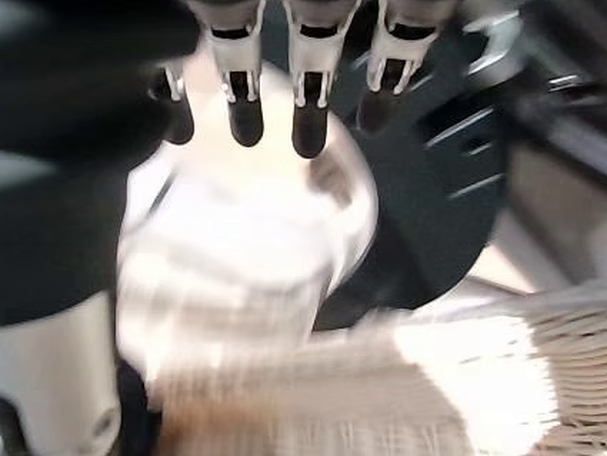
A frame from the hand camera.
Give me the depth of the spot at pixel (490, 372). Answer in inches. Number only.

9.6

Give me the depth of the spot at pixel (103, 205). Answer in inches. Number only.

2.4

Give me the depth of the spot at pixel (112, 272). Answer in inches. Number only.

2.8

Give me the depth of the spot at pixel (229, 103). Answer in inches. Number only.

6.2

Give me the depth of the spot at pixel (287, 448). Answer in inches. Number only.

10.0

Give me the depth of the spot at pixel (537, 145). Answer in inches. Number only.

13.8

